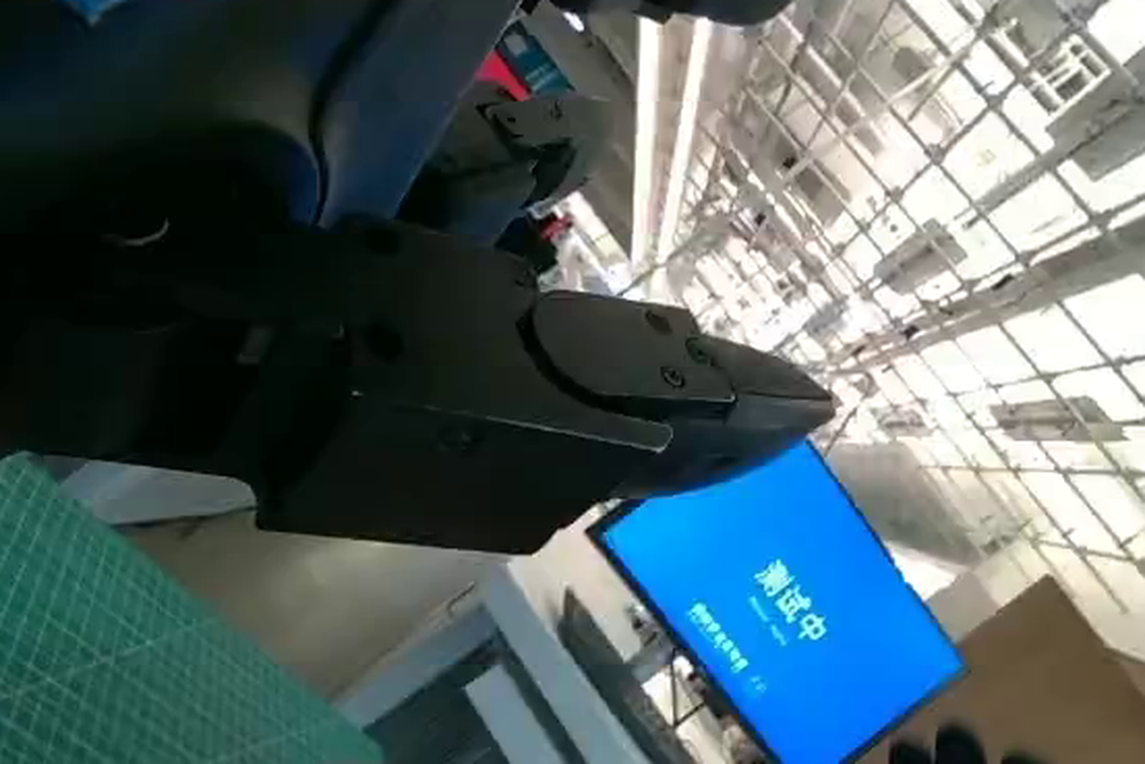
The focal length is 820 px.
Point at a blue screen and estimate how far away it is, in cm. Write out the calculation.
Position in the image: (787, 626)
Opposite edges: (695, 666), (870, 527)
Span in pixels = sqrt((870 - 695)^2 + (666 - 527)^2) = 223 px
True span ≈ 33.5 cm
Depth = focal length * true span / span in pixels = 820 * 33.5 / 223 = 123.2 cm
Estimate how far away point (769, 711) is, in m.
1.16
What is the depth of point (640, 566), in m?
1.14
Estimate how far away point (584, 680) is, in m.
1.01
